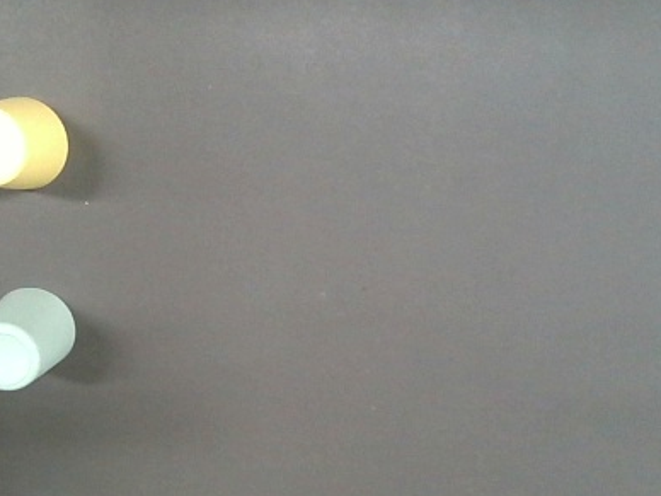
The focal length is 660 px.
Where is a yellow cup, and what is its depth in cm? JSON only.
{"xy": [11, 142], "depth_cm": 47.3}
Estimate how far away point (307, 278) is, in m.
0.592
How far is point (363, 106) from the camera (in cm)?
55.2
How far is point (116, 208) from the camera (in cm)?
57.2
